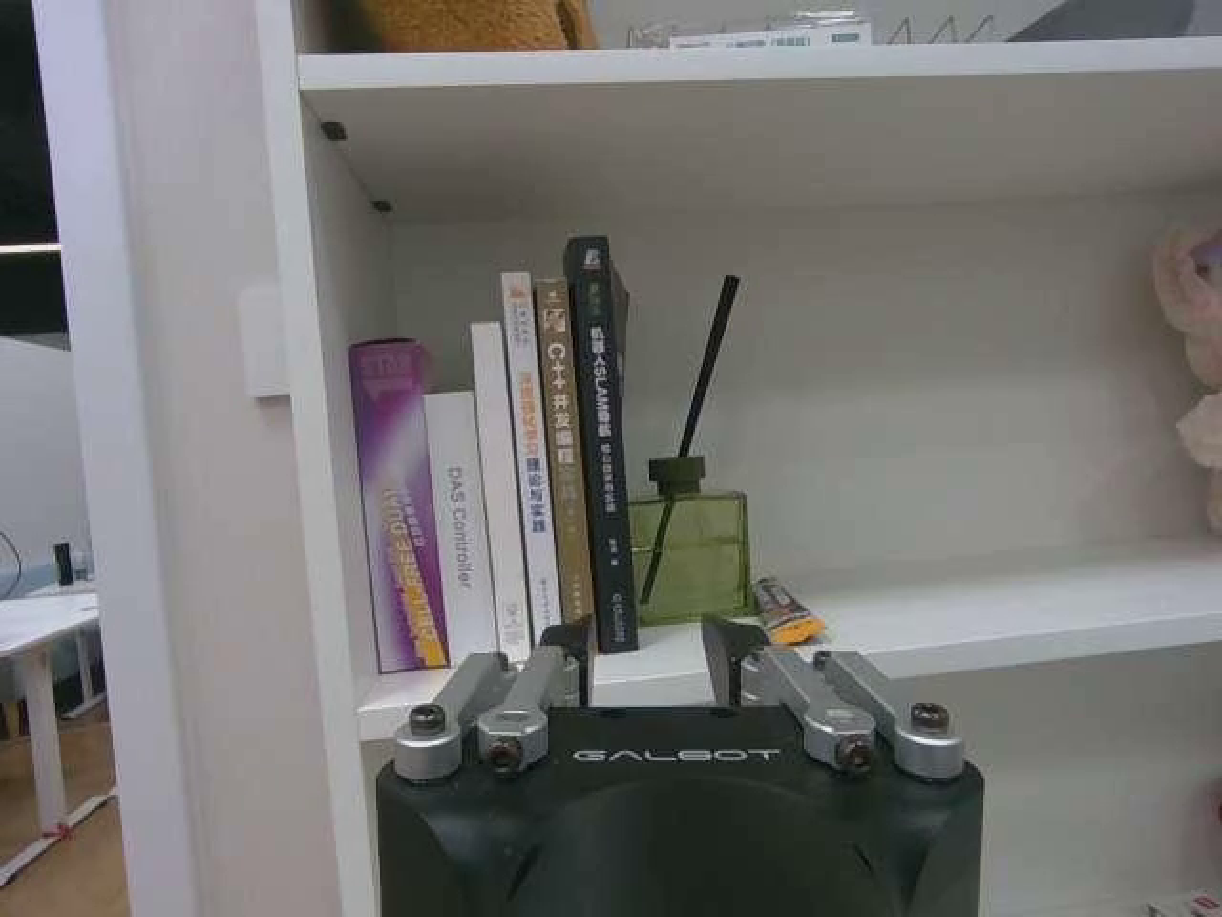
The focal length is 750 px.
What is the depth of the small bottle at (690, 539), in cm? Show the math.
Actual size ≈ 11.5 cm
Edge pixels: (685, 459), (695, 619)
Size in the image = √((695 − 685)² + (619 − 459)²) = 160 px
Depth = focal length × actual size ÷ size in the image = 750 × 11.5 ÷ 160 = 53.9 cm
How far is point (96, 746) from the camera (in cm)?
336.0
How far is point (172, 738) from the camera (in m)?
0.626
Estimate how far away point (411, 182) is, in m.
0.534
